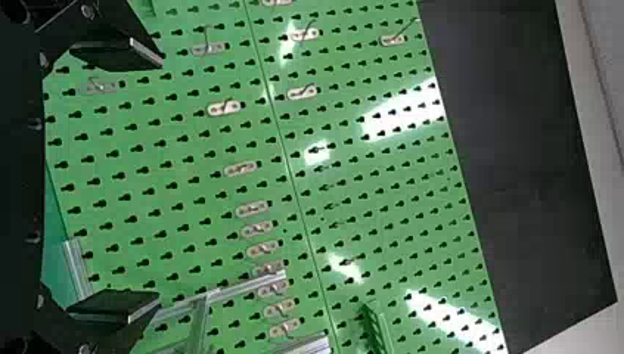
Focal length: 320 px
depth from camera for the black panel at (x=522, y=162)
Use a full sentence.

Relative to the camera, the black panel at (x=522, y=162) sits at a depth of 1.102 m.

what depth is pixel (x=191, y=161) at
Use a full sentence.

Relative to the camera, pixel (x=191, y=161) sits at a depth of 0.756 m.

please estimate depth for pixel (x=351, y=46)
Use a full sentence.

From the lens, pixel (x=351, y=46) is about 0.871 m away.

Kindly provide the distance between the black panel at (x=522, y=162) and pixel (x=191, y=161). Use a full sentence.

The direct distance between the black panel at (x=522, y=162) and pixel (x=191, y=161) works out to 1.078 m.

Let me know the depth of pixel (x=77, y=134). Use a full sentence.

Measured from the camera, pixel (x=77, y=134) is 0.680 m away.

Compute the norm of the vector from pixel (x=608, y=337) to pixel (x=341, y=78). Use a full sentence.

The distance from pixel (x=608, y=337) to pixel (x=341, y=78) is 1.362 m.

